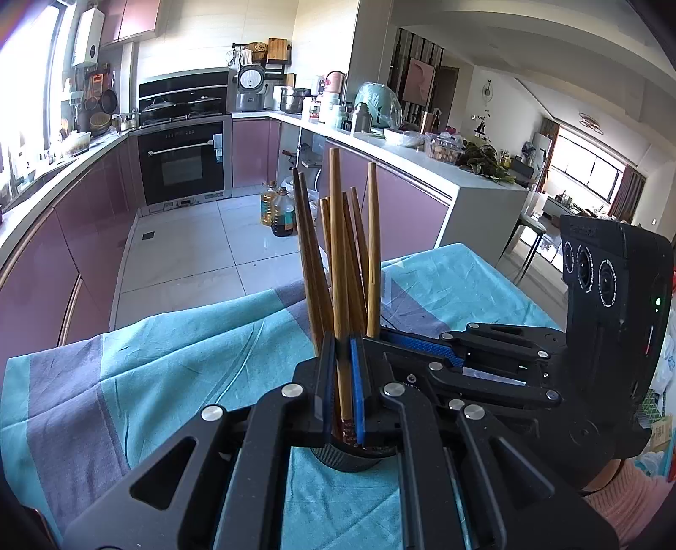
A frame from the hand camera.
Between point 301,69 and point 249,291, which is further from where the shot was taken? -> point 301,69
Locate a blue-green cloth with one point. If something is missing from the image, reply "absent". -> 178,364
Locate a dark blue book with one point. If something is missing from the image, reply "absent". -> absent
